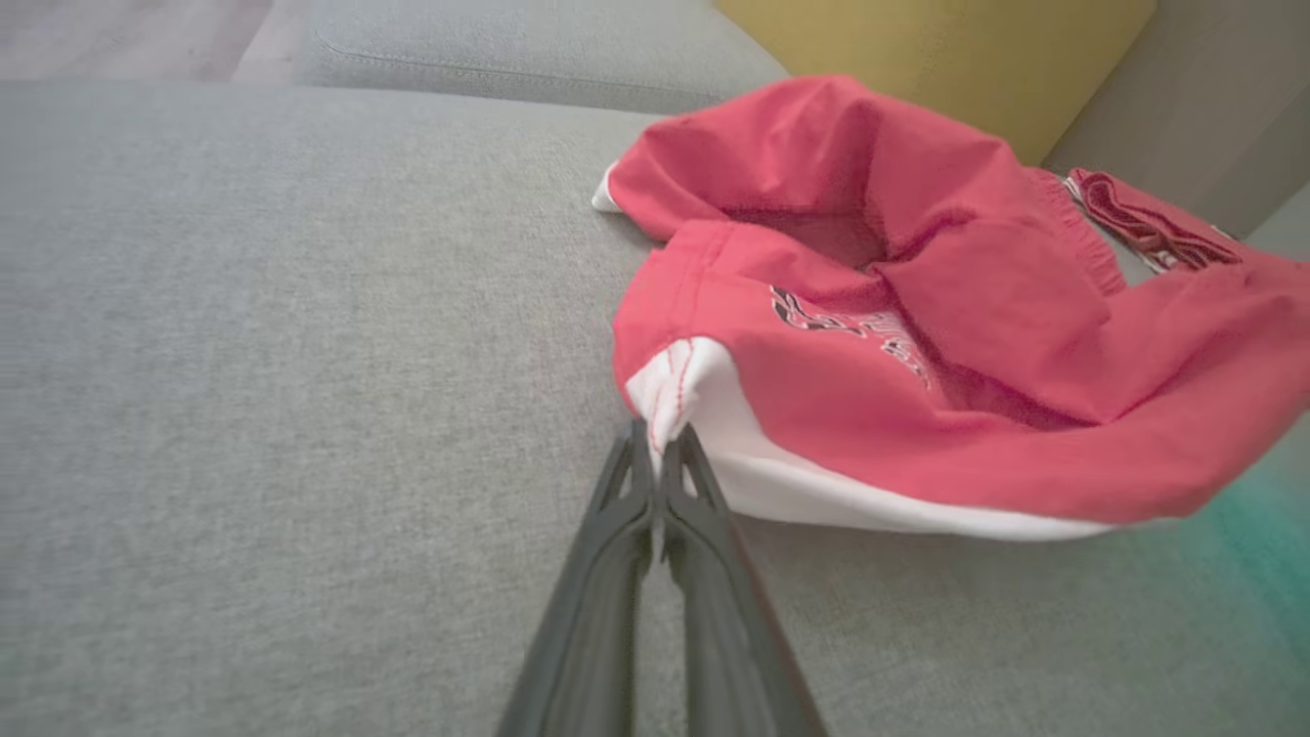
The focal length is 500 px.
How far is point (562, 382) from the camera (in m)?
0.153
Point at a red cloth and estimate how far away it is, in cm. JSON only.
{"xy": [1152, 223], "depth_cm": 33.9}
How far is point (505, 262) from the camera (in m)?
0.183
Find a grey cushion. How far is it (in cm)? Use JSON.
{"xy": [625, 54], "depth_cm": 49.2}
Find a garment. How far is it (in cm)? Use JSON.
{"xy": [888, 236], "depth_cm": 18.5}
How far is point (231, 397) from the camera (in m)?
0.128
